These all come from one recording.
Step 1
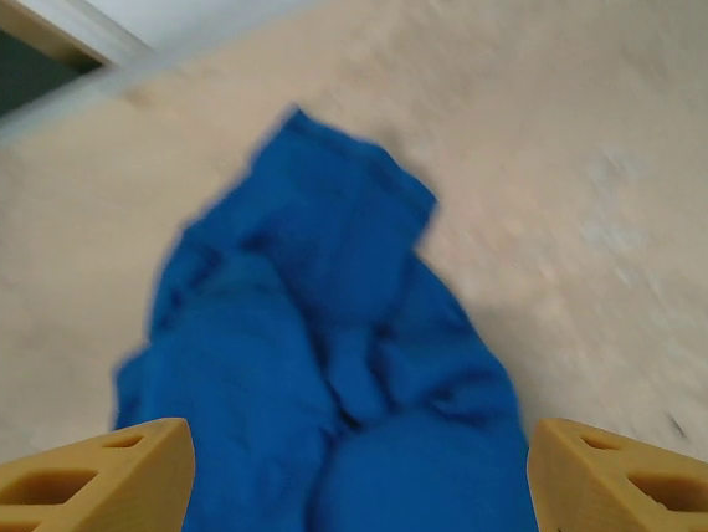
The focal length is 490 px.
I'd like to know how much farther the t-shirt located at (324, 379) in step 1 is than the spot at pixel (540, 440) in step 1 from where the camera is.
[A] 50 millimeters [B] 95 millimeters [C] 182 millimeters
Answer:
C
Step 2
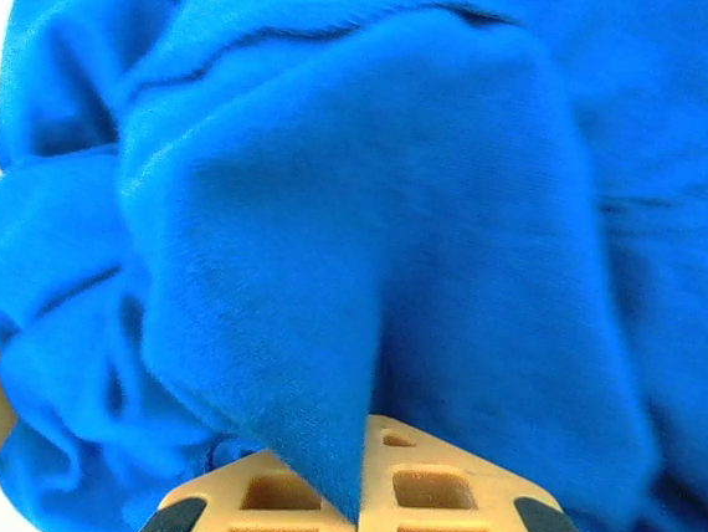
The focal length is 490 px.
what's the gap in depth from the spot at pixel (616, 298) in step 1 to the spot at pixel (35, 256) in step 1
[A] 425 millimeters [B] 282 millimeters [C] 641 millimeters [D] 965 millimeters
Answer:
B
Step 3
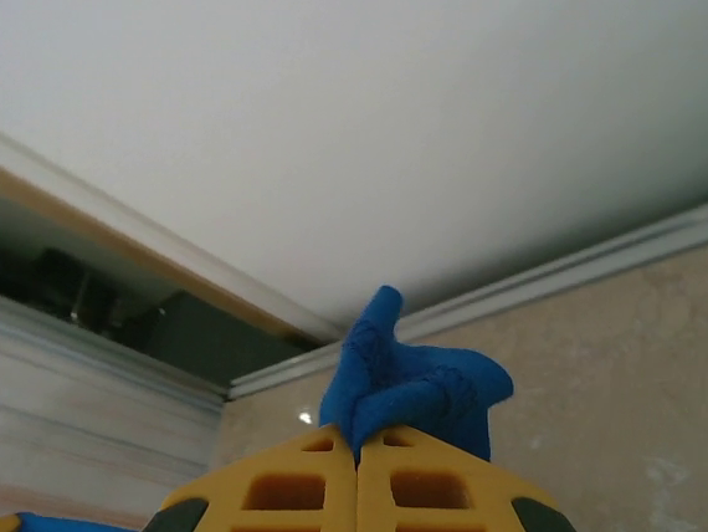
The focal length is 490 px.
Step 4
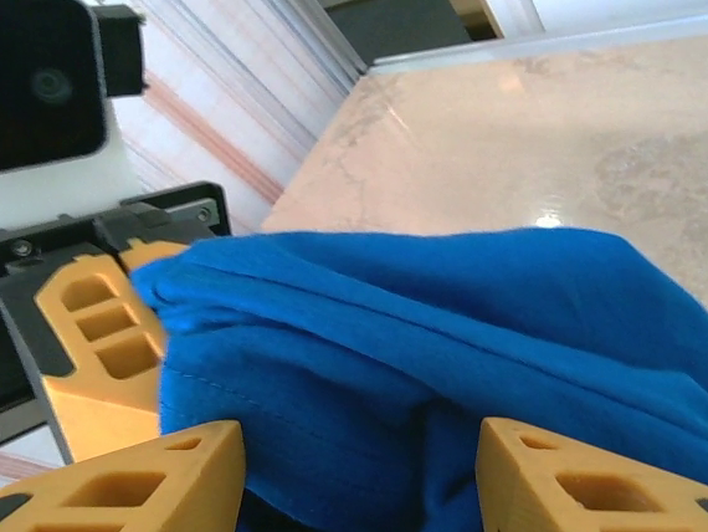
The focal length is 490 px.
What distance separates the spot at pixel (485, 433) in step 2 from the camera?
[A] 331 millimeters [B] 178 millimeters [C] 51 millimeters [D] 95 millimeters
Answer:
D
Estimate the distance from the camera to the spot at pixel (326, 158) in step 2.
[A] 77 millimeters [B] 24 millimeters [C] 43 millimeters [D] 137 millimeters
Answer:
A
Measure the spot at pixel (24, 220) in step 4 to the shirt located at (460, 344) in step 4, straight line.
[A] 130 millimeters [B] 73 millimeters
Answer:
A
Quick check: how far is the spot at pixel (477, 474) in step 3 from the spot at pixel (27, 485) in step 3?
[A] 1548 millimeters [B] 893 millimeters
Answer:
B
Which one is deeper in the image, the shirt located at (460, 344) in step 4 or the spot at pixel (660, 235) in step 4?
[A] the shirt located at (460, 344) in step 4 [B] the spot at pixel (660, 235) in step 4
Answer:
B
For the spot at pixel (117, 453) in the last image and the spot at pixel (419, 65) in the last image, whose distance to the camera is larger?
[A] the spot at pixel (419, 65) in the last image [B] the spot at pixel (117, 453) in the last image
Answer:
A
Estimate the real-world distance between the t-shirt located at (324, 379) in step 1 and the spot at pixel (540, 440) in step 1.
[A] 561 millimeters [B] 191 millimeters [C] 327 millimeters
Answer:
B
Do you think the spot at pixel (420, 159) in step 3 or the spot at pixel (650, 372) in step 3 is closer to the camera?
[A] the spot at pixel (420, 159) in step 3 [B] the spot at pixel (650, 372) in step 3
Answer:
B
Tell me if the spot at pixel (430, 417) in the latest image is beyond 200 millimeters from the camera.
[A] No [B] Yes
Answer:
A
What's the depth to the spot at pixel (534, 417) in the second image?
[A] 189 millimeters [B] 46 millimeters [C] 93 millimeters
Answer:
C
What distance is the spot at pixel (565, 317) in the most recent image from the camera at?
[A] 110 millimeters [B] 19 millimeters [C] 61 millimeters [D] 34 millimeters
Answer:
A
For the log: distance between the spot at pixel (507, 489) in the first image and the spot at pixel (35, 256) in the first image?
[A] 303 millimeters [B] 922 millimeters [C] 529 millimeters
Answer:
C
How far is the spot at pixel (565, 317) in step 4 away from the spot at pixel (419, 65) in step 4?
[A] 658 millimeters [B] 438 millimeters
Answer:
A
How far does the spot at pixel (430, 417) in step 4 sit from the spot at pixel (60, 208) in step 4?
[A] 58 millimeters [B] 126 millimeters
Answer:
B
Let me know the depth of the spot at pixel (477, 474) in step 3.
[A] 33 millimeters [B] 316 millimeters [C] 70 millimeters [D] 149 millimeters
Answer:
C
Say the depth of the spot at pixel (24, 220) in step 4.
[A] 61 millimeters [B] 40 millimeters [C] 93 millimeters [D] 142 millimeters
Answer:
D
